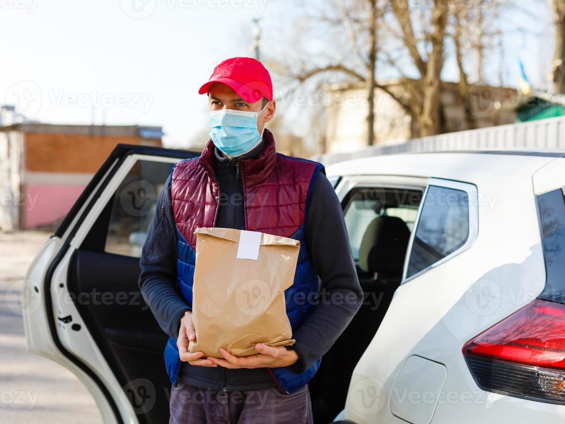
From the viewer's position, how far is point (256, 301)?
1.61 meters

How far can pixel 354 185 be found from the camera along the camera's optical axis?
301 cm

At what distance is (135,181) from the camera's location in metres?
3.38

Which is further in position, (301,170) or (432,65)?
(432,65)

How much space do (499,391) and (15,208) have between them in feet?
95.5

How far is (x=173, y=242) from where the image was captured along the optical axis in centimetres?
200

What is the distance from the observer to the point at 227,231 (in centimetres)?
164

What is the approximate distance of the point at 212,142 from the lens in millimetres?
2022

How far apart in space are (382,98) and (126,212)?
23375 mm

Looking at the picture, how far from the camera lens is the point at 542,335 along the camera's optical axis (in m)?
1.55

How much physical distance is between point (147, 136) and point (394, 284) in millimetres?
24298

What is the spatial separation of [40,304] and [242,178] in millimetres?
1477

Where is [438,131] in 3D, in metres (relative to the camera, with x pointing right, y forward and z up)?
(5.57, 19.72, 2.86)

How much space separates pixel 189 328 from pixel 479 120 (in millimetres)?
27995

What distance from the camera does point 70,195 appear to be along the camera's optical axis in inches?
1095

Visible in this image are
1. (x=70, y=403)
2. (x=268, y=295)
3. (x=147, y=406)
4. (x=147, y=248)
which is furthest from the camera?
(x=70, y=403)

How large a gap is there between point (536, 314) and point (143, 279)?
1.30 meters

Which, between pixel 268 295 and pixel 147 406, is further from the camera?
pixel 147 406

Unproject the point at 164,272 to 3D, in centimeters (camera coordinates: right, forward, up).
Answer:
(-43, 200, -22)

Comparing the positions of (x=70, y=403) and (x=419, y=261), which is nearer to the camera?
(x=419, y=261)

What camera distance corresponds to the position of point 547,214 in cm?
168

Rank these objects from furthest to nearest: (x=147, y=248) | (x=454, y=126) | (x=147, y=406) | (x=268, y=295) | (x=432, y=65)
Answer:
1. (x=454, y=126)
2. (x=432, y=65)
3. (x=147, y=406)
4. (x=147, y=248)
5. (x=268, y=295)

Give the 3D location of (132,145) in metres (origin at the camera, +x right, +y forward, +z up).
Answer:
(-0.80, 2.96, 0.36)
